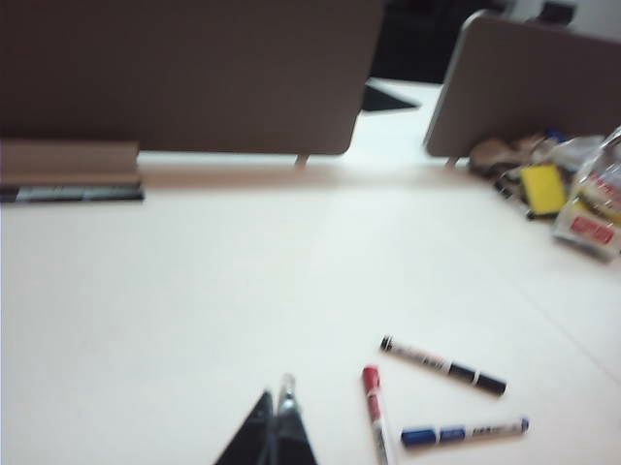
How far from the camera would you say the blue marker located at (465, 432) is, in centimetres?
43.4 centimetres.
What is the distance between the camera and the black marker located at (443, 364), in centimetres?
51.3 centimetres.
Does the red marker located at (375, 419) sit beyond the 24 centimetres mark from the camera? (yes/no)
Yes.
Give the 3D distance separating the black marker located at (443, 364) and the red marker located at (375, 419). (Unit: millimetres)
127 millimetres.
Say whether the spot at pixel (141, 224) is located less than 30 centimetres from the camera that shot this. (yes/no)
No.
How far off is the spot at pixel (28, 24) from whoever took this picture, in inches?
22.8 inches.
